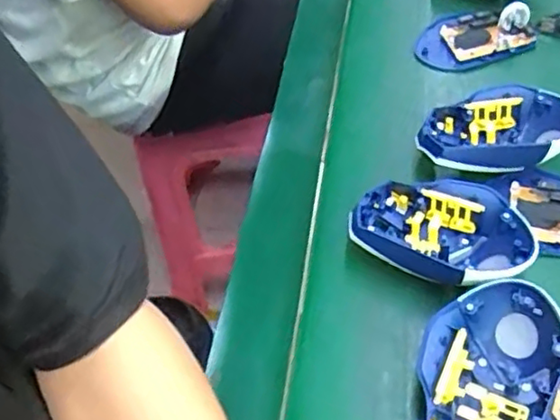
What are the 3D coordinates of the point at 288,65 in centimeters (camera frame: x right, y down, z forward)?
(0.8, -12.9, 55.8)

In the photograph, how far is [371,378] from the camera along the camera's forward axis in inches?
15.43

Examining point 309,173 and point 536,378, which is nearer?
point 536,378

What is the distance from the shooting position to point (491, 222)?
0.41 meters

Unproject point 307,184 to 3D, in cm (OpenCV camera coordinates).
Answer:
(2.1, -2.0, 48.1)

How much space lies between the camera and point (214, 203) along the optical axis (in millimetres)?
1451

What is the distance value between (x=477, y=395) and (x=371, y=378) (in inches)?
2.65

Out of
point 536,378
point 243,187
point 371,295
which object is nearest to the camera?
point 536,378

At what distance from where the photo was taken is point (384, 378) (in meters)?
0.39

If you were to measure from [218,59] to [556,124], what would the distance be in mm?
511

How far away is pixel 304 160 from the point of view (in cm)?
49.4

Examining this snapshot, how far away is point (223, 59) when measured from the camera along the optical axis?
2.765 feet

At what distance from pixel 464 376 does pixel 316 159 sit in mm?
205

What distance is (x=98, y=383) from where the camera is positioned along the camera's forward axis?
317 millimetres

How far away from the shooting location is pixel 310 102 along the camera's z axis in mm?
524

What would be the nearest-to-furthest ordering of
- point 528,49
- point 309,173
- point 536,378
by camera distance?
point 536,378
point 309,173
point 528,49

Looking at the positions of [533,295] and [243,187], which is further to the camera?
[243,187]

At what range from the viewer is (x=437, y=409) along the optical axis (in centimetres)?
34.6

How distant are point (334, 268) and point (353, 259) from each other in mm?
14

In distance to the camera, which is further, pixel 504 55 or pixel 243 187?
pixel 243 187

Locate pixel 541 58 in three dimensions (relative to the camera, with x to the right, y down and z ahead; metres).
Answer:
(0.239, -0.139, 0.546)

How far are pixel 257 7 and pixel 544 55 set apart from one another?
360mm

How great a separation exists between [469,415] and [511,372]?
0.135 feet
